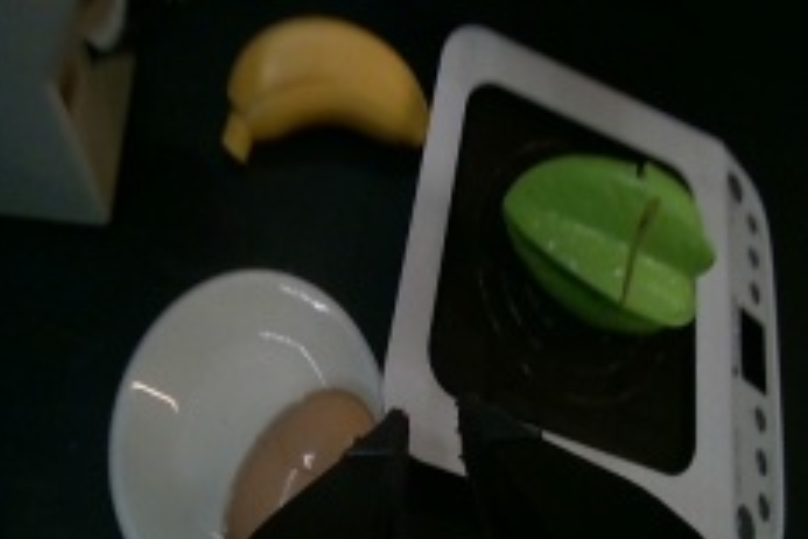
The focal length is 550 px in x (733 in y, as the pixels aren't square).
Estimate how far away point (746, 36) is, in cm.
32.1
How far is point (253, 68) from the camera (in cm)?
22.2
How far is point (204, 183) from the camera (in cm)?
22.6
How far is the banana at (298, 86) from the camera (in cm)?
22.8
